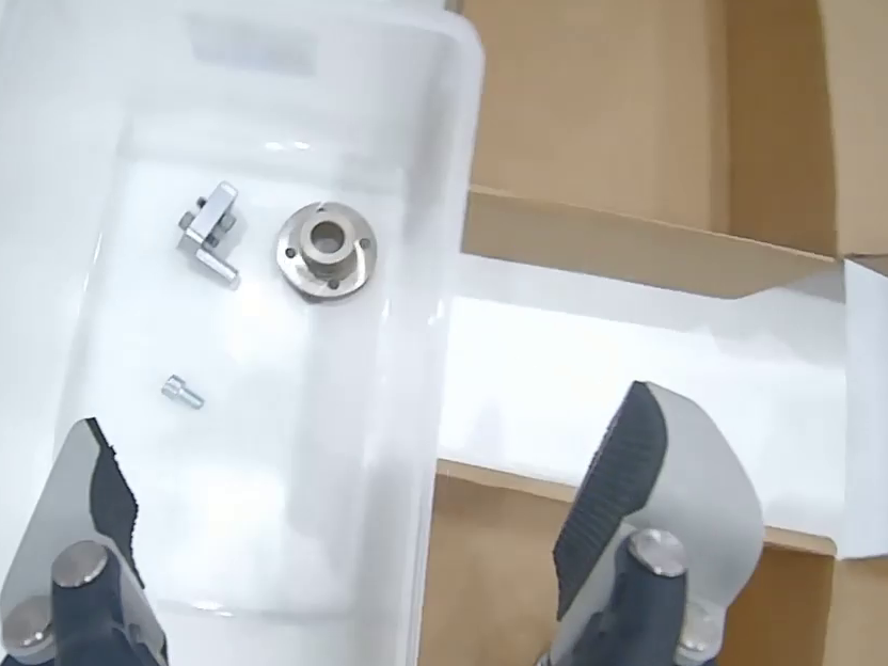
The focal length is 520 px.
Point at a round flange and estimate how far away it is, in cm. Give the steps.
Position in the image: (326, 253)
Opposite edges: (275, 258), (376, 245)
Span in pixels = √((376 - 275)² + (258 - 245)²) = 102 px
Actual span ≈ 5.7 cm
Depth = focal length · actual span / span in pixels = 520 · 5.7 / 102 = 29.1 cm
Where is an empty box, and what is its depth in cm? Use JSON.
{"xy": [588, 19], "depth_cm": 33.8}
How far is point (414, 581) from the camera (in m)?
0.196
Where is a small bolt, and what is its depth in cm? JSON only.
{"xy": [183, 392], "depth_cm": 27.0}
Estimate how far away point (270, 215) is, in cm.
29.3
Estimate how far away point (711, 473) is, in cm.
8.0
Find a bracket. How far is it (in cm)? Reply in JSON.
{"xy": [210, 230], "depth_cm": 28.5}
